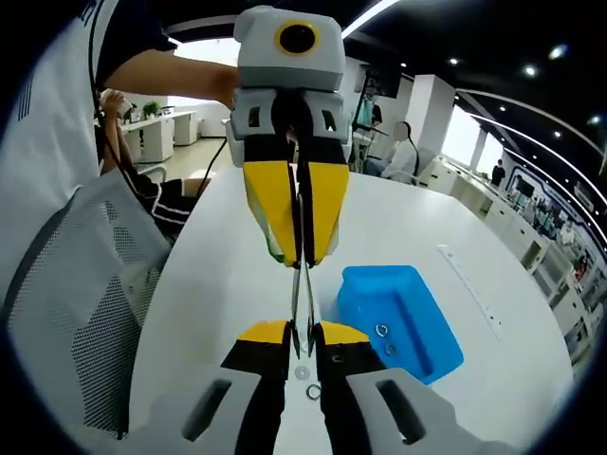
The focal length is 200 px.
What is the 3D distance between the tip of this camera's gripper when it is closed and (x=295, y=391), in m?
0.106

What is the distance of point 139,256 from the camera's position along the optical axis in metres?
0.224

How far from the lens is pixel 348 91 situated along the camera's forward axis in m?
3.306

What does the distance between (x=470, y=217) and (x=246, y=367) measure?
105.6cm

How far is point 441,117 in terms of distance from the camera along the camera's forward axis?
115.69 inches

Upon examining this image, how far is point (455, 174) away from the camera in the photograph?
2313mm

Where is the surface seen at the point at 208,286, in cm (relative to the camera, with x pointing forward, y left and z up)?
(24.0, 13.1, -7.4)

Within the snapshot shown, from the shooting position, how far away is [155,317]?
179 millimetres

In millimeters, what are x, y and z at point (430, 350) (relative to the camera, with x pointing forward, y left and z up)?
(195, -167, -159)

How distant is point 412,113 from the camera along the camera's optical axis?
327.2cm

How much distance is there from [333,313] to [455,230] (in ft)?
1.865

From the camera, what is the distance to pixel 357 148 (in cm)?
211.0

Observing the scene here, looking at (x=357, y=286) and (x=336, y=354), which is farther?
(x=357, y=286)

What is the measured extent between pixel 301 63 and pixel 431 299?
11.66 inches

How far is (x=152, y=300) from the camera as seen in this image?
196 mm

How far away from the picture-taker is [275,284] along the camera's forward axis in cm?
26.8

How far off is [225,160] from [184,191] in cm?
206.7

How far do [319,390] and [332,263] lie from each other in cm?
20.3

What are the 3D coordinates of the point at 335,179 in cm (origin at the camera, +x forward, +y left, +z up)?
(9.5, -1.4, 2.6)

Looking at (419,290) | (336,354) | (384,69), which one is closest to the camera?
(336,354)

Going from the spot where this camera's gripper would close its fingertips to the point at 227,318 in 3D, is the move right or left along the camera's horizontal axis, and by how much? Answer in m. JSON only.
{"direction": "left", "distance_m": 0.098}

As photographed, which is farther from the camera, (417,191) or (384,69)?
(384,69)

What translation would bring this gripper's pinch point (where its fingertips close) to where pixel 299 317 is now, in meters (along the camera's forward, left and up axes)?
(0.108, 0.012, -0.044)

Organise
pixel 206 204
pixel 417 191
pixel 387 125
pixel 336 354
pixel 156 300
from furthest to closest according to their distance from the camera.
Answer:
1. pixel 387 125
2. pixel 417 191
3. pixel 206 204
4. pixel 156 300
5. pixel 336 354

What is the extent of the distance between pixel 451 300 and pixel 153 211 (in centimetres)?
98.4

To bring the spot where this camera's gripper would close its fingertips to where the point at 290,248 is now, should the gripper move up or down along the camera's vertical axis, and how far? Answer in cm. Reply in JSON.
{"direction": "up", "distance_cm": 5.5}

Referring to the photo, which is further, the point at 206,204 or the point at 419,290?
the point at 206,204
